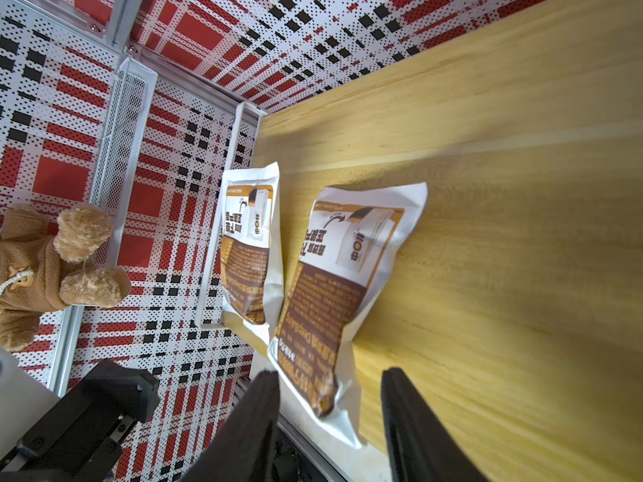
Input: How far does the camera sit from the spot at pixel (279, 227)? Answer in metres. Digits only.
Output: 0.197
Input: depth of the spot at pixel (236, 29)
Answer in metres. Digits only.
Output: 0.499
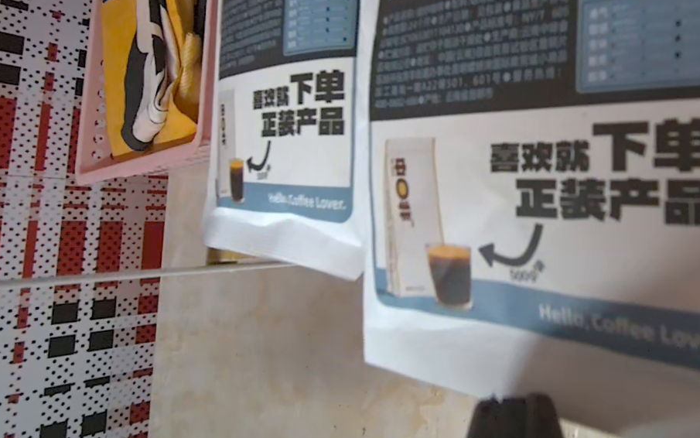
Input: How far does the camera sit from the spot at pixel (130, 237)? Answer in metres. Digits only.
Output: 0.714
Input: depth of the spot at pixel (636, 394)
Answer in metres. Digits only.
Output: 0.087
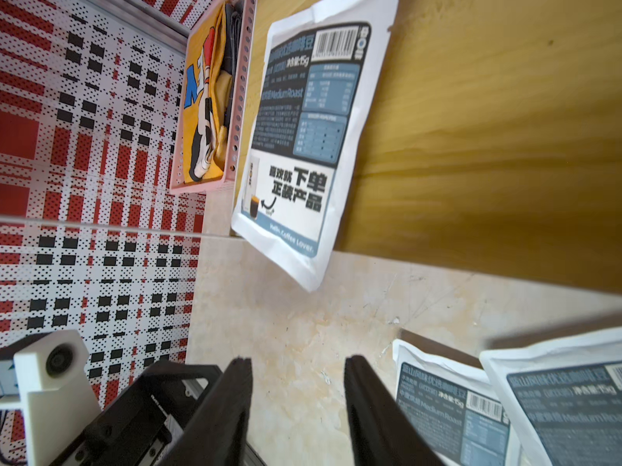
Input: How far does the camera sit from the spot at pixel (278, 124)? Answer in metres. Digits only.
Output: 0.142
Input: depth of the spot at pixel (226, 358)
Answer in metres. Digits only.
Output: 0.481
